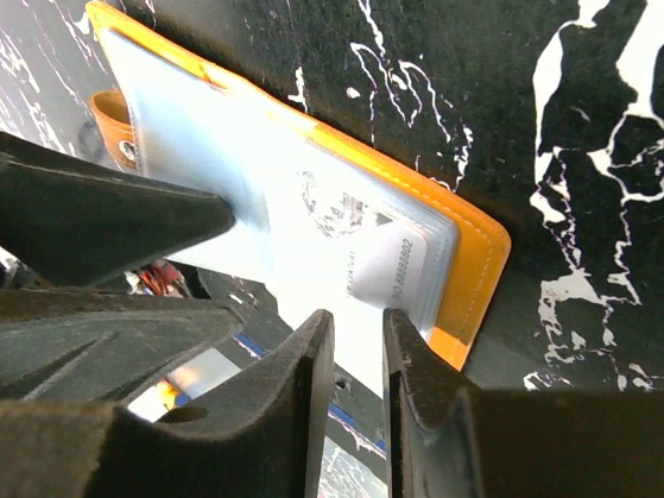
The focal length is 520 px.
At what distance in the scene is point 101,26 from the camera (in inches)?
6.90

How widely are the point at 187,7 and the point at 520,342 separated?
130mm

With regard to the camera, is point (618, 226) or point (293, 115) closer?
point (618, 226)

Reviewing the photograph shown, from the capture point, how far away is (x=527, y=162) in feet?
0.317

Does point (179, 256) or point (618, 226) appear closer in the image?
point (618, 226)

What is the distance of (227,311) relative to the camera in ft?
0.519

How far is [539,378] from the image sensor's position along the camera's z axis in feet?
0.446

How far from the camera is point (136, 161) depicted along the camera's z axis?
211mm

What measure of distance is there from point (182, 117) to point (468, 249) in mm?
107

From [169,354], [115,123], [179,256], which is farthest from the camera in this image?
[179,256]

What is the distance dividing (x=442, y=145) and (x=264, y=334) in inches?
8.58

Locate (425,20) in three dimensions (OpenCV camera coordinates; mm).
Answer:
(17, -42, 94)

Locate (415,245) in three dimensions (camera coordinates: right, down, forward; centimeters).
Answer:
(2.1, -0.1, 12.9)

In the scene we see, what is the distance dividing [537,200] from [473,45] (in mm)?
33

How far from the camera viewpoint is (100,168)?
0.602 ft

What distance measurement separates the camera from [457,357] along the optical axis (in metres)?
0.149

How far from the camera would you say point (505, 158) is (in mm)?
100

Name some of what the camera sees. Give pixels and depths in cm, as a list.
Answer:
- card holder [479,264]: 11.9 cm
- whitish credit card [390,264]: 14.1 cm
